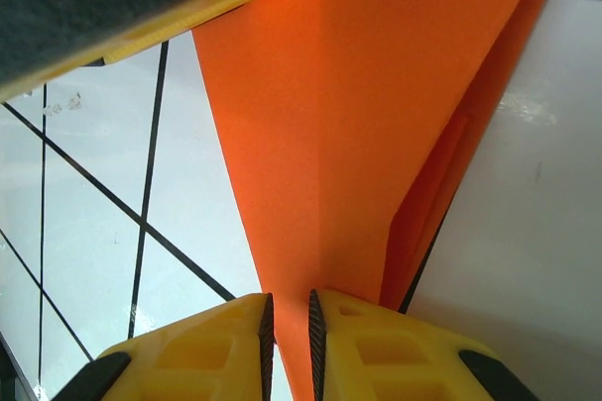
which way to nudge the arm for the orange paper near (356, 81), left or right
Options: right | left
right
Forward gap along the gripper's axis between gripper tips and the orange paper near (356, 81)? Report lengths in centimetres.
1.6 centimetres
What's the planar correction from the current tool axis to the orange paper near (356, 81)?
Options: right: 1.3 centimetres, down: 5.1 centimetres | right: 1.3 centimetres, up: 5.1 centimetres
right: 1.3 centimetres, up: 5.1 centimetres
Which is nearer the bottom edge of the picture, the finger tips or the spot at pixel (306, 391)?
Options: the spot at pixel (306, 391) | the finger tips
the spot at pixel (306, 391)
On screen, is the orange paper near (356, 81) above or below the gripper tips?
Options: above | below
above
